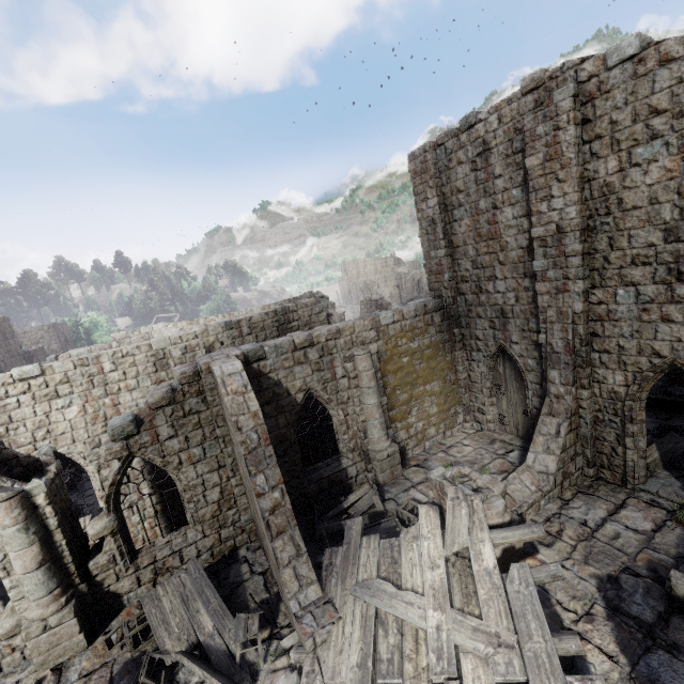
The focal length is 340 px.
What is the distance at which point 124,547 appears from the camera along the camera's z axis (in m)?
9.41

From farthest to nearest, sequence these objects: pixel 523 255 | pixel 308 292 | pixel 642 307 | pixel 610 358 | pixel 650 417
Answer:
pixel 308 292 > pixel 650 417 > pixel 523 255 > pixel 610 358 > pixel 642 307

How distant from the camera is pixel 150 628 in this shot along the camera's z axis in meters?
8.69

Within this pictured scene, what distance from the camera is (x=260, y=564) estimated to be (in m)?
10.0

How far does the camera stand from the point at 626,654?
6.29 metres

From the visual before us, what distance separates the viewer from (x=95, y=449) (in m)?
12.0

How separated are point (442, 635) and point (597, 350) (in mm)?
8559

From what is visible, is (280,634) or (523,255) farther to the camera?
(523,255)

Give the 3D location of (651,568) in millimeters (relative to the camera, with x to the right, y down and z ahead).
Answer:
(7015, 5125, 7754)

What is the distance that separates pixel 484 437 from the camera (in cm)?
1444

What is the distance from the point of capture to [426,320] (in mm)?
13883

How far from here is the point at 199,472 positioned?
10.1m

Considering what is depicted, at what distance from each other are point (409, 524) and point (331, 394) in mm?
4709

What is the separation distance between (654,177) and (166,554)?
16.0 m

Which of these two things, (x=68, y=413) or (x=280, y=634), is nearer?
(x=280, y=634)

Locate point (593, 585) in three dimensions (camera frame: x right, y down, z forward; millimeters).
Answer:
(5609, 5418, 7621)

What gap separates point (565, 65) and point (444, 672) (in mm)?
13636

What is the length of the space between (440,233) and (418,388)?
6277mm

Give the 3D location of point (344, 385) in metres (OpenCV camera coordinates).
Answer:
(0.10, 1.55, 12.28)

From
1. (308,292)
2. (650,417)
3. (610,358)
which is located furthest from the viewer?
(308,292)

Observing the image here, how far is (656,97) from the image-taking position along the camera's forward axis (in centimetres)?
763

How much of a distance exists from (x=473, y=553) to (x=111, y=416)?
12.3m

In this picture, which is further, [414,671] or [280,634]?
[280,634]
